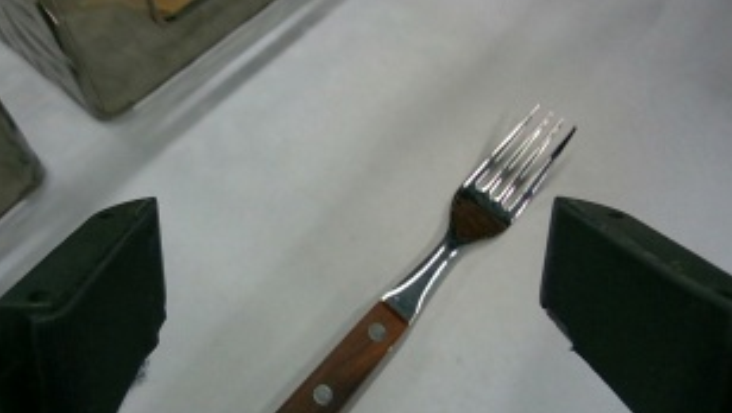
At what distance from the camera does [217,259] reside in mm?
184

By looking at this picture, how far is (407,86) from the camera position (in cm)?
23.7

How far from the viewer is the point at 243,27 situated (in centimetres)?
23.8

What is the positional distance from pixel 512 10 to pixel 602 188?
10.7 cm

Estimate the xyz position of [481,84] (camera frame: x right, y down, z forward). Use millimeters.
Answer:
(52, -57, 244)

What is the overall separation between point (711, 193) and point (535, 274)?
0.308 feet

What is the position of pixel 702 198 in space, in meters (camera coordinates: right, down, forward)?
(0.141, -0.004, 0.232)

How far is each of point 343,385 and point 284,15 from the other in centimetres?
17.4

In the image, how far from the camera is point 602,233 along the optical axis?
0.284 feet

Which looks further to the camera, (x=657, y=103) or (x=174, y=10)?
(x=657, y=103)

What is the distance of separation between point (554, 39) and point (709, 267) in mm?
215

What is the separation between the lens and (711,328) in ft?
0.230

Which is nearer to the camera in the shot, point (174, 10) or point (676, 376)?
point (676, 376)

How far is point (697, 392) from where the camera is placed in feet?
0.239

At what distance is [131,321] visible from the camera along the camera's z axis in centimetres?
7.9

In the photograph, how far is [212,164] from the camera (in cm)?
20.2

